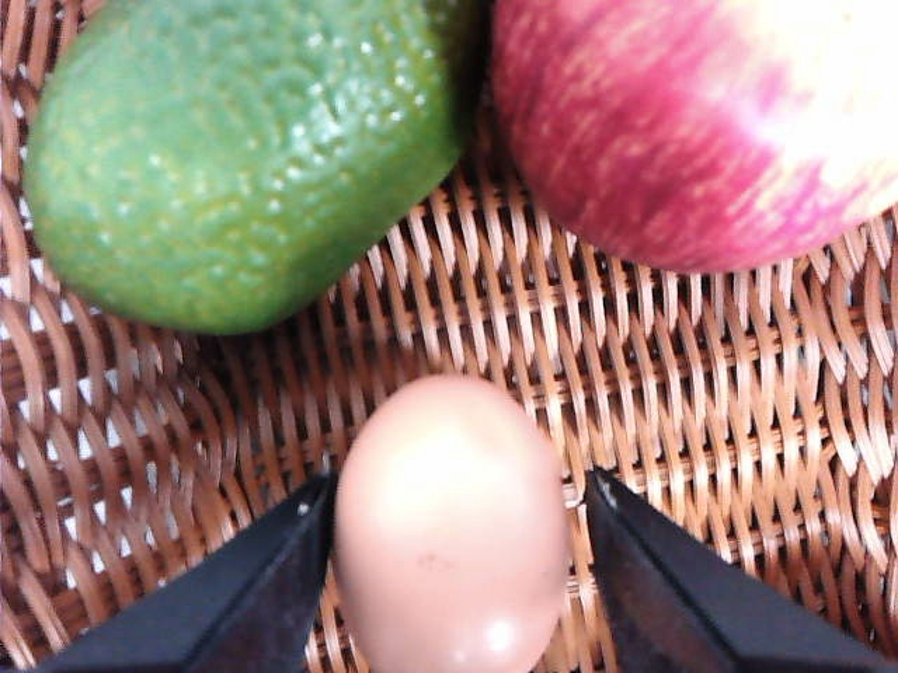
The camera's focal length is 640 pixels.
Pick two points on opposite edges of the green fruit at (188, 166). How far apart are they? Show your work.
True span ≈ 6.1 cm
Edges: (27, 166), (451, 166)
Apparent span = 451 - 27 = 424 px
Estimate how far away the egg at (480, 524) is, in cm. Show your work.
True span ≈ 3.9 cm
Edges: (336, 524), (566, 524)
Apparent span = 566 - 336 = 230 px
Depth = focal length · true span / apparent span = 640 · 3.9 / 230 = 10.9 cm
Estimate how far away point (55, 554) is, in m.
0.10
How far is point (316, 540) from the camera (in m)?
0.11
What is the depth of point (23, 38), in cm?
11.0
